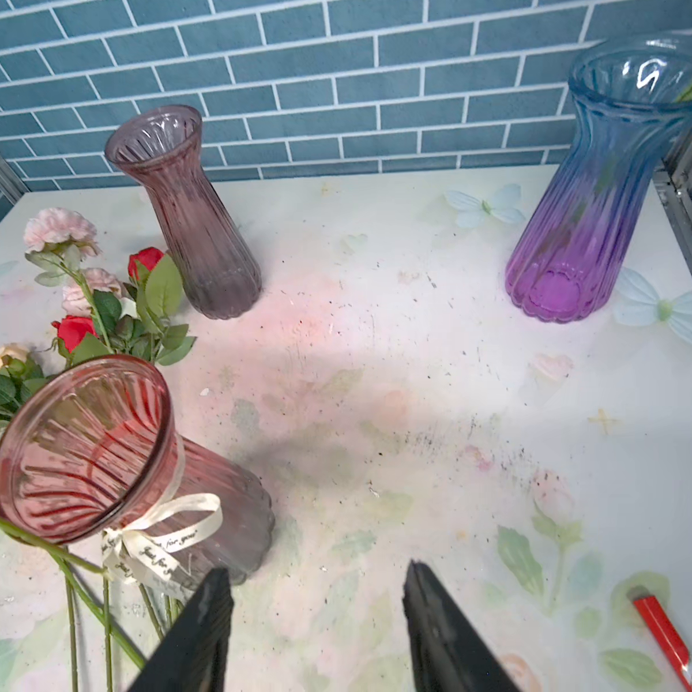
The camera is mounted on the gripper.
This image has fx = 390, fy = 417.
[request] Which one is the hand closer to, the green stem seen at x=20, y=531 or the purple vase seen at x=627, y=80?
[reply] The green stem
[request] Exercise: find the lateral displacement from the fingertips to the white ribbon seen at x=150, y=549. [m] Roughly is fine.
[reply] 0.09 m left
[request] Along the gripper's pointing direction, would the white ribbon seen at x=150, y=549 lie beyond a 0.04 m advance? (Y/N)
[reply] Y
